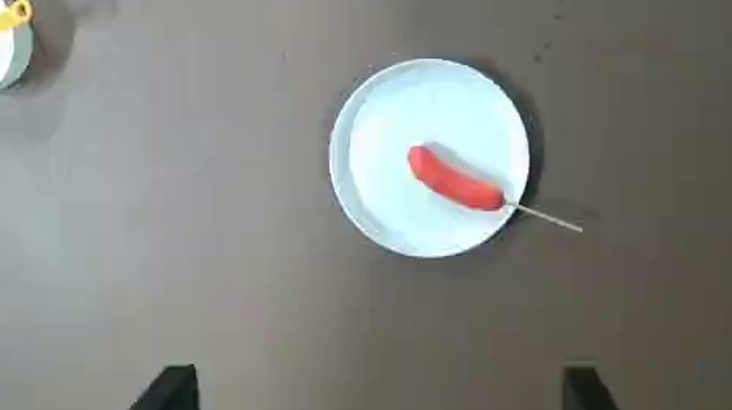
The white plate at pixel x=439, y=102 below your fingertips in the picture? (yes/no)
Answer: no
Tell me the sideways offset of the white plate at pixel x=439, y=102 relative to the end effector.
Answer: right by 2.6 cm
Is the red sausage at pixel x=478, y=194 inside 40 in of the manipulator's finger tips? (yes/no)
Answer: yes
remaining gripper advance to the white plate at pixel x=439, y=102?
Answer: 42.9 cm
